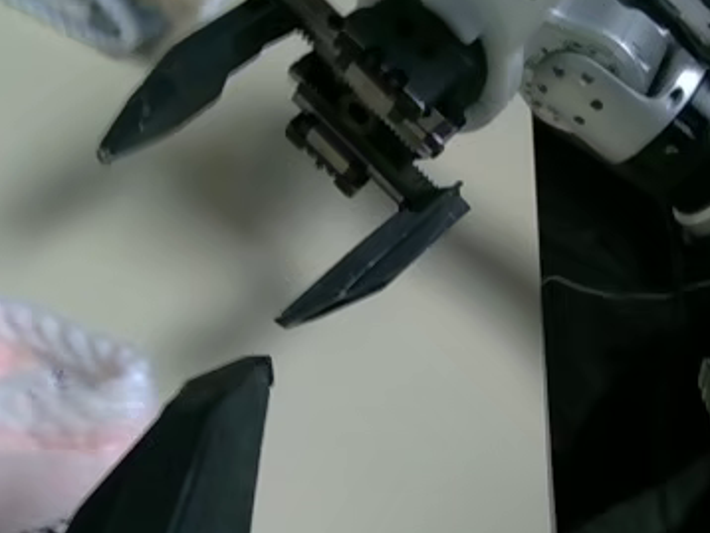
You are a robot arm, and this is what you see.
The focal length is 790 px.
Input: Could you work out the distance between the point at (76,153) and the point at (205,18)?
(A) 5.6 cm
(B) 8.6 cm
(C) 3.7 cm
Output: B
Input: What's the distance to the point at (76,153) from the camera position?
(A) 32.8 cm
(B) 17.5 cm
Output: A
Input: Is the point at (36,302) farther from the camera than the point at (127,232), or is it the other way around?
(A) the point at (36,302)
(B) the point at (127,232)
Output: B
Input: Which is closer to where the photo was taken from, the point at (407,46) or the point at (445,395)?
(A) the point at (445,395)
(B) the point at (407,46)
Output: B
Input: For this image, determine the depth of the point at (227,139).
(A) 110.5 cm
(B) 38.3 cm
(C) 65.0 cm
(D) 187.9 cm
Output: B
